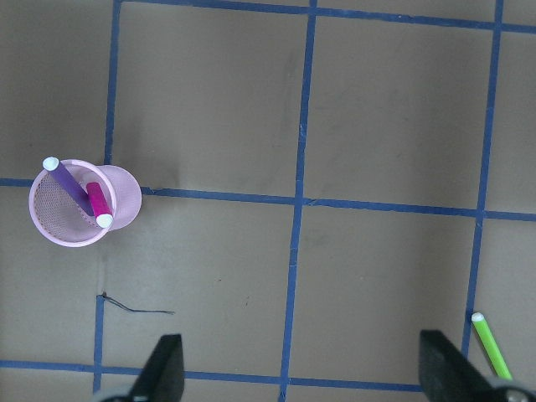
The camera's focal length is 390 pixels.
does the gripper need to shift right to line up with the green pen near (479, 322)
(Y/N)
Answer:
Y
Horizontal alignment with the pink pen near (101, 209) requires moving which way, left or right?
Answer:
left
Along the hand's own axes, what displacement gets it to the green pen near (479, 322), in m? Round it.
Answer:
0.26 m right, 0.14 m down and 0.33 m forward
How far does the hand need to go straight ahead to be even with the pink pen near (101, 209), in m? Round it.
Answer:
about 0.24 m
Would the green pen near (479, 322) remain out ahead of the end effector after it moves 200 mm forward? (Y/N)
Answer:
Y
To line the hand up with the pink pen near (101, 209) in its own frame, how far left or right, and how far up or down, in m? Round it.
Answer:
0.18 m left and 0.02 m up
